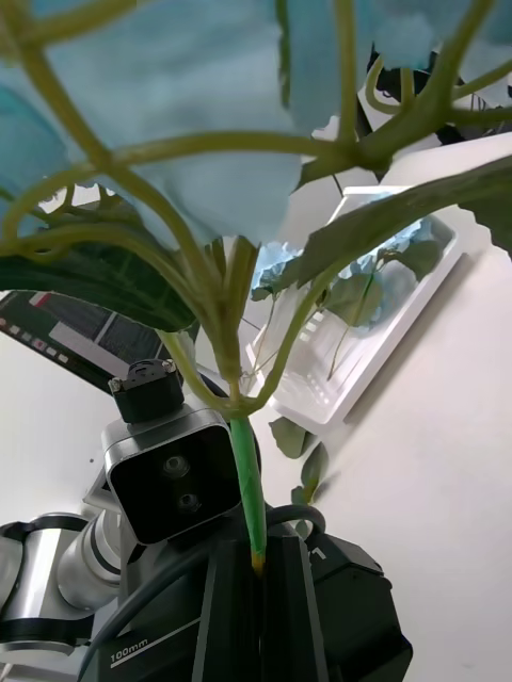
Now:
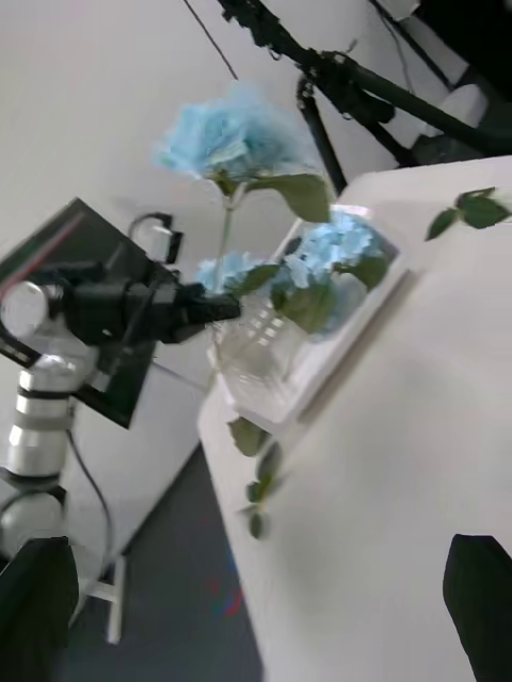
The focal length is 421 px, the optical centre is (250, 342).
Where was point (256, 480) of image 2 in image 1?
[302, 484]
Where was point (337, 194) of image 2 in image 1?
[377, 180]
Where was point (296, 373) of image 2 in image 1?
[341, 370]
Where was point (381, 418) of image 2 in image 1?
[440, 416]
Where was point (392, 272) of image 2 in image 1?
[446, 256]
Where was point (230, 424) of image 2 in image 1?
[272, 425]
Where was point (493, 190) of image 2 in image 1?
out of view
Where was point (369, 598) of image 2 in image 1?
[437, 620]
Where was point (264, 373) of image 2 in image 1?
[306, 371]
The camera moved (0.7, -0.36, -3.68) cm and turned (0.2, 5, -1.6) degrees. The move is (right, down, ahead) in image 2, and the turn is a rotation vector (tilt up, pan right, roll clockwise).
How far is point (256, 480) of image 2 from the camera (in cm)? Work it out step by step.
Match in image 1: (302, 484)
Lens distortion: small
Without the rotation = (302, 484) rotated by (-0.2, -5, 1.6) degrees = (261, 486)
Parallax in y = 486 - 480 = 6 px, too small to triangulate
Estimated depth ~ 71.3 cm
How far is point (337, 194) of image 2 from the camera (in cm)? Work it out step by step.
Match in image 1: (377, 180)
Lens distortion: small
Without the rotation = (377, 180) rotated by (-0.2, -5, 1.6) degrees = (342, 188)
Parallax in y = 188 - 194 = -6 px, too small to triangulate
Estimated depth ~ 112.9 cm
